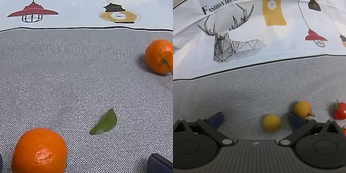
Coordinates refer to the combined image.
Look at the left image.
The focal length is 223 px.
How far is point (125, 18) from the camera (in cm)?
33.1
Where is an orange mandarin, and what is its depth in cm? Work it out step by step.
Position in the image: (39, 159)
Edge pixels: (12, 154), (66, 163)
Size in the image = √((66 − 12)² + (163 − 154)²) = 55 px
Real size ≈ 3.2 cm
Depth = focal length × real size / size in the image = 223 × 3.2 / 55 = 13.0 cm
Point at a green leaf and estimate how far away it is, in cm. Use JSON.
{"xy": [104, 126], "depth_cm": 17.5}
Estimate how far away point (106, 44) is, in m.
0.271
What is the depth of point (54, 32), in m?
0.290
